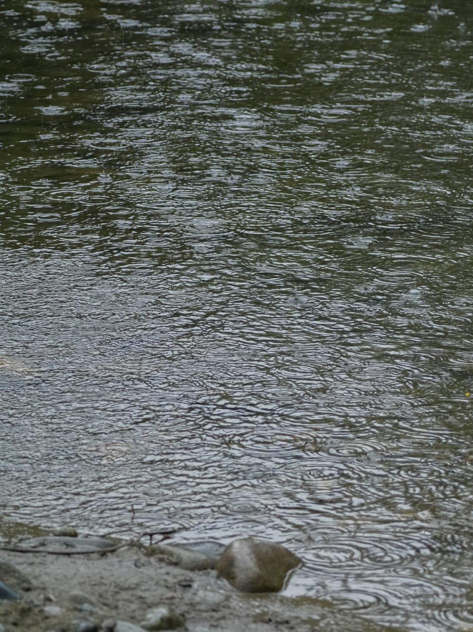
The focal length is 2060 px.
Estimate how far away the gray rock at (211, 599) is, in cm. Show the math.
Opposite edges: (194, 595), (227, 598)
Physical size ≈ 8.3 cm
Size in pixels = √((227 - 194)² + (598 - 595)²) = 33 px
Depth = focal length · physical size / size in pixels = 2060 · 8.3 / 33 = 518.1 cm
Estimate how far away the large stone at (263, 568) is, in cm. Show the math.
Opposite edges: (217, 563), (300, 563)
Physical size ≈ 22.0 cm
Size in pixels = 300 - 217 = 83 px
Depth = focal length · physical size / size in pixels = 2060 · 22.0 / 83 = 546.0 cm
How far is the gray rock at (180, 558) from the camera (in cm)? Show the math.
Opposite edges: (148, 548), (213, 566)
Physical size ≈ 18.3 cm
Size in pixels = √((213 - 148)² + (566 - 548)²) = 67 px
Depth = focal length · physical size / size in pixels = 2060 · 18.3 / 67 = 562.7 cm
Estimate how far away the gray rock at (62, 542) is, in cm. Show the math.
Opposite edges: (18, 542), (119, 544)
Physical size ≈ 27.3 cm
Size in pixels = √((119 - 18)² + (544 - 542)²) = 101 px
Depth = focal length · physical size / size in pixels = 2060 · 27.3 / 101 = 556.8 cm
